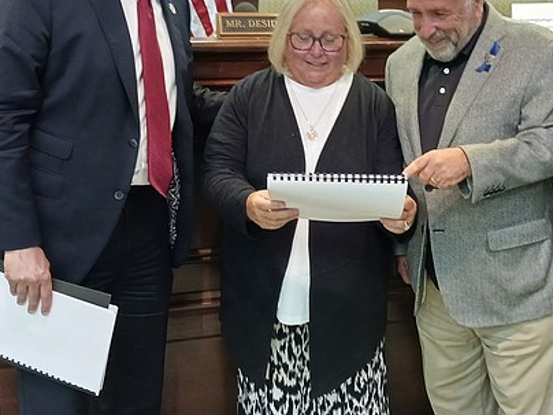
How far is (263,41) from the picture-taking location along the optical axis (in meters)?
1.96

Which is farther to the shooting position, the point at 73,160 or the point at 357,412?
the point at 357,412

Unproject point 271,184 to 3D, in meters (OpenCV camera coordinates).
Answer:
(-0.01, -0.05, 1.42)

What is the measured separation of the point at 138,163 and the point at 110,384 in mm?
591

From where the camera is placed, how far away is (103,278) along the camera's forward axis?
66.8 inches

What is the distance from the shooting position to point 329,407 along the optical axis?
74.5 inches

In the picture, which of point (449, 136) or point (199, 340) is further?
point (199, 340)

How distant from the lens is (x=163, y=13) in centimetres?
169

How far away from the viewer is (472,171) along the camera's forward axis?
4.82 feet

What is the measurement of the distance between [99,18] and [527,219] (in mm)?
1018

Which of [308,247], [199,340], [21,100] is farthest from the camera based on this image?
[199,340]

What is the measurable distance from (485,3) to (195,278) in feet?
3.58

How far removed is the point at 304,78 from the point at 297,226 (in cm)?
35

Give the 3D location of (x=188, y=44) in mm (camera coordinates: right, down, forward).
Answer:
(-208, -389, 1762)

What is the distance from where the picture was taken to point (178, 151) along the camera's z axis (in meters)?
1.74

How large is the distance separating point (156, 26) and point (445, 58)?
0.65 meters

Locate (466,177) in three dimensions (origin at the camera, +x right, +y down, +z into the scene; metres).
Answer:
(0.39, -0.06, 1.48)

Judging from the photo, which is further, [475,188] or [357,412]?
[357,412]

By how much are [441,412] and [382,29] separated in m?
1.07

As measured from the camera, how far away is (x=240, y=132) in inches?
69.1

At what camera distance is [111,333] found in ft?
5.21

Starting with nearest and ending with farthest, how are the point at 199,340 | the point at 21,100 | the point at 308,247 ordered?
the point at 21,100 → the point at 308,247 → the point at 199,340

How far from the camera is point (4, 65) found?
1436 mm
